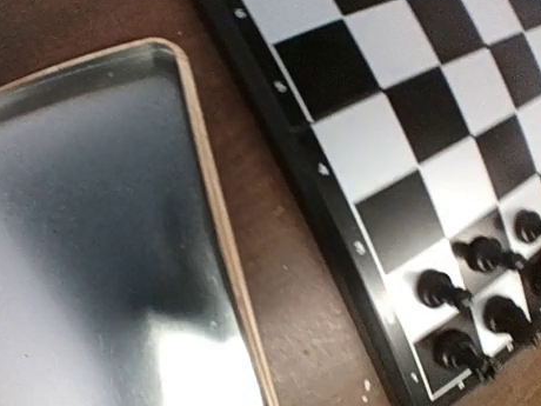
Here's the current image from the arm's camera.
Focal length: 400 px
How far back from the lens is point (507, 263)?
141 millimetres
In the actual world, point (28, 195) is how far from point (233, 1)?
107 millimetres
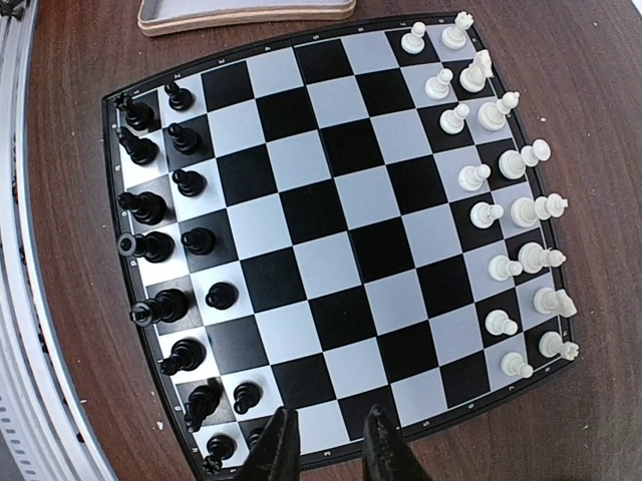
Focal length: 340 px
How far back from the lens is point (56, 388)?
194 millimetres
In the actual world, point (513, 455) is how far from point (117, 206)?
339 millimetres
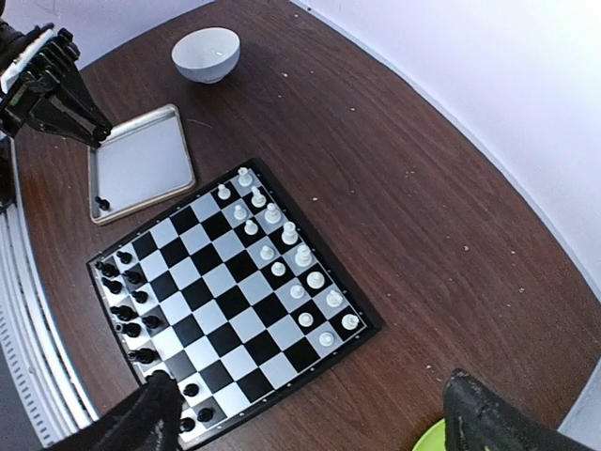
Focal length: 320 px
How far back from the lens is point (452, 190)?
445 millimetres
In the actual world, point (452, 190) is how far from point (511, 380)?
292 millimetres
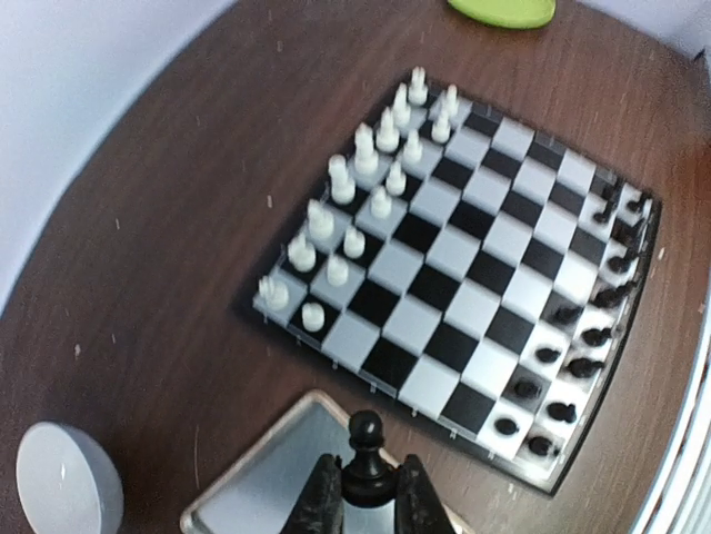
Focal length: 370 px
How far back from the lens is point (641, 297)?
264 millimetres
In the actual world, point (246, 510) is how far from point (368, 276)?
209 millimetres
